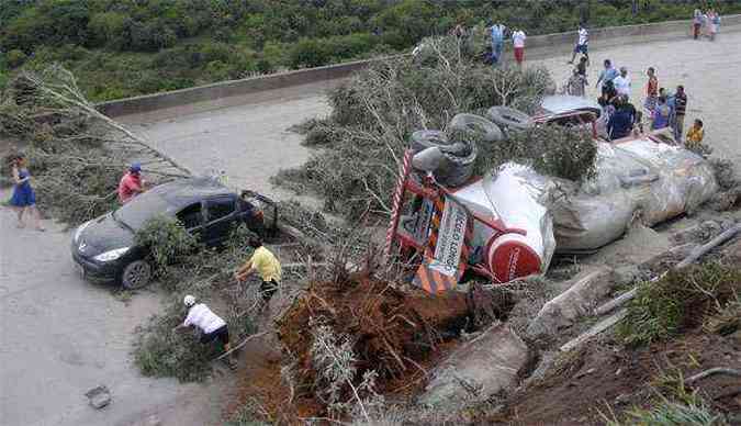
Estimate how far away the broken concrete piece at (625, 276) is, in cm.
985.2
